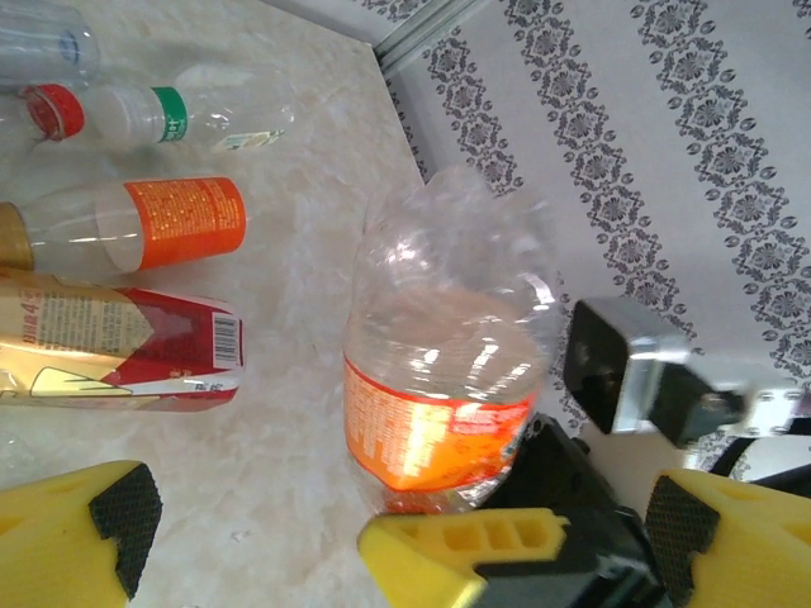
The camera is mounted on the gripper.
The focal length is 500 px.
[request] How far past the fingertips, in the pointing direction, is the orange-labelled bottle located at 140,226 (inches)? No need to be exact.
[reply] Approximately 8 inches
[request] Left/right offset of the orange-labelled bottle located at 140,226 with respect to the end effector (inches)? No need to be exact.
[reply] Left by 6 inches
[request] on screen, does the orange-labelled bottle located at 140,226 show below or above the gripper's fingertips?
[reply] Above
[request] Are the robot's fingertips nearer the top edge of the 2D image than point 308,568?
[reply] Yes
